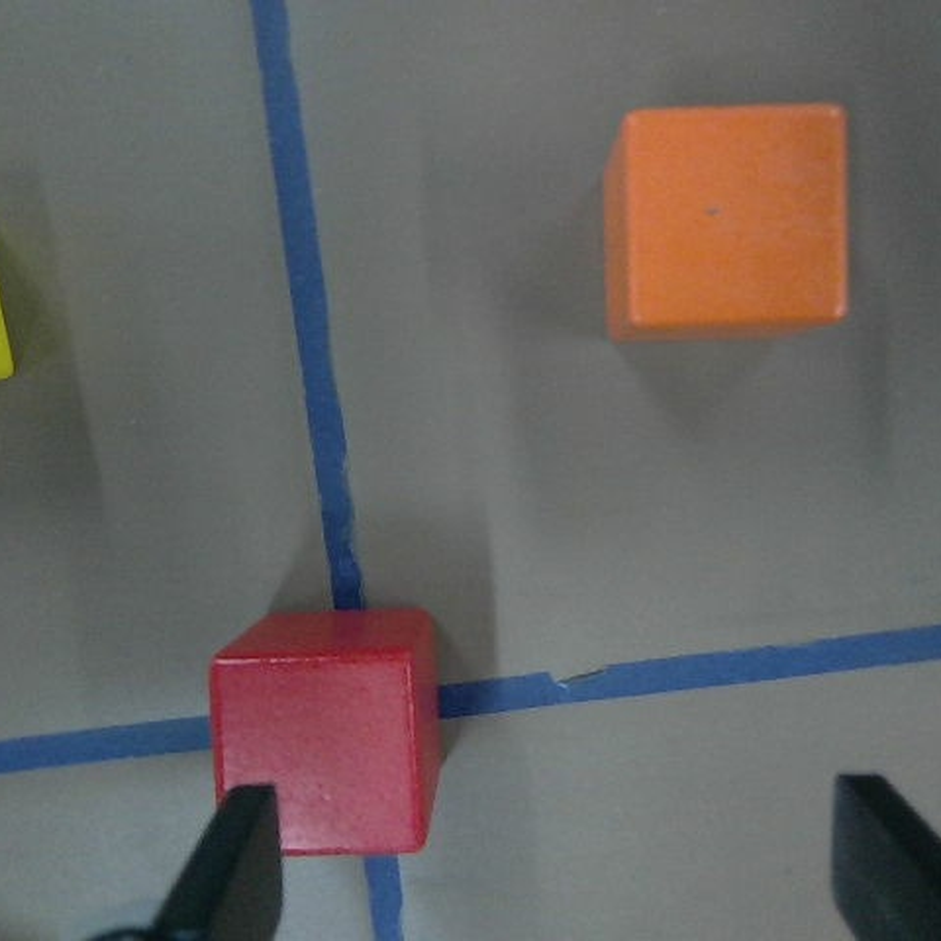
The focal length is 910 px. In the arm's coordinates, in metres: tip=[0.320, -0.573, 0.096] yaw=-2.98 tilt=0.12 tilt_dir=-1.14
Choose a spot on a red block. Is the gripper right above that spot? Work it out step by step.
Red block: at (324, 696)
Spot straight below the gripper: (536, 673)
Offset right in the image: about -0.051 m
Offset up in the image: about 0.005 m, ignoring height (the point only appears below the landing spot because of the viewpoint)
Image right, in the arm's axes = (cos(yaw), sin(yaw)) = (cos(-2.98), sin(-2.98)) = (-0.987, -0.161)
Image up, in the arm's axes = (-sin(yaw), cos(yaw)) = (0.161, -0.987)
Move = offset right * image right + offset up * image up = -0.051 * (-0.987, -0.161) + 0.005 * (0.161, -0.987) = (0.051, 0.003) m
Target = tip + move = (0.320, -0.573) + (0.051, 0.003) = (0.371, -0.570) m
Length of the move = sqrt(0.051^2 + 0.003^2) = 0.051 m
Lined up (within 0.02 m)? 0.051 >= 0.02, so no
